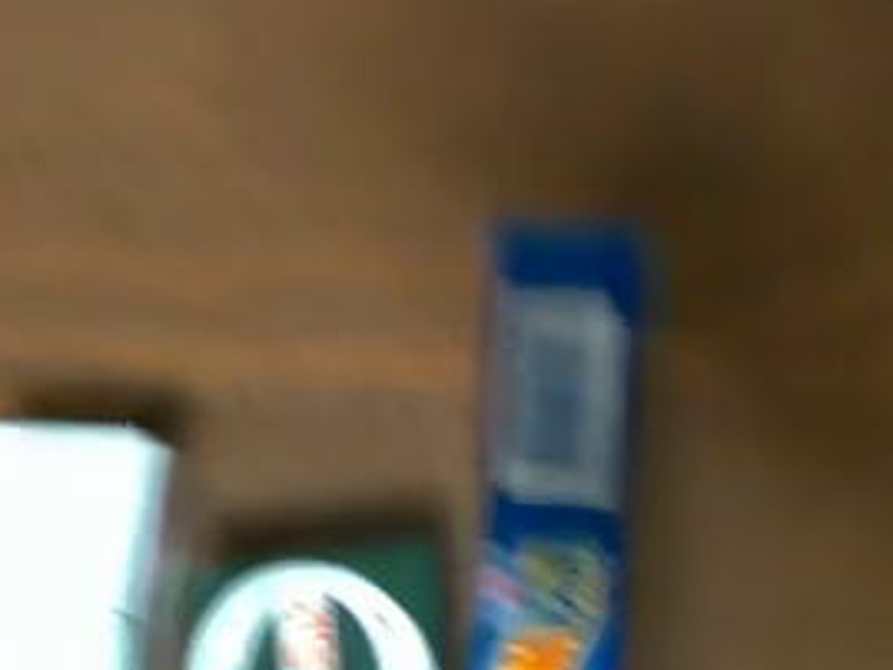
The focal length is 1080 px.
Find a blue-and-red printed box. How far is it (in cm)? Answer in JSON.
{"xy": [572, 293], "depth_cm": 18.1}
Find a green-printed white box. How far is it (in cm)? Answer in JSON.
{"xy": [41, 489], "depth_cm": 25.9}
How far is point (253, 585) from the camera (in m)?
0.257
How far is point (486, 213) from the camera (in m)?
0.288
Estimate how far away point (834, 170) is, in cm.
28.6
